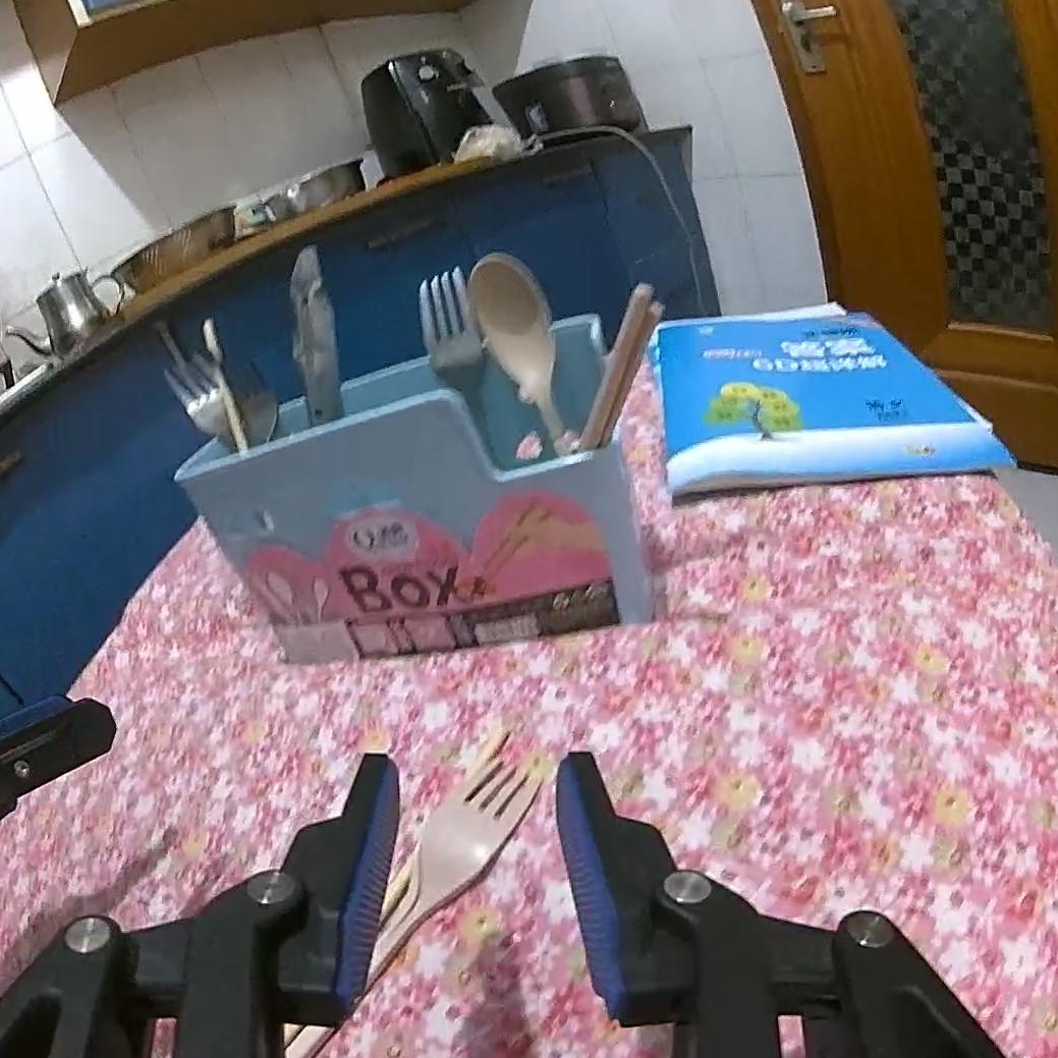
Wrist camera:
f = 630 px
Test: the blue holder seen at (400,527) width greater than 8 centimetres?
Yes
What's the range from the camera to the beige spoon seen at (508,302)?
Approx. 23.1 centimetres
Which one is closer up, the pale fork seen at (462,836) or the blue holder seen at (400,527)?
The pale fork
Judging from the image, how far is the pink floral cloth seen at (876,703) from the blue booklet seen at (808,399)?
Approx. 22.8 centimetres
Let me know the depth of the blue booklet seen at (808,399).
Approx. 32.5 centimetres
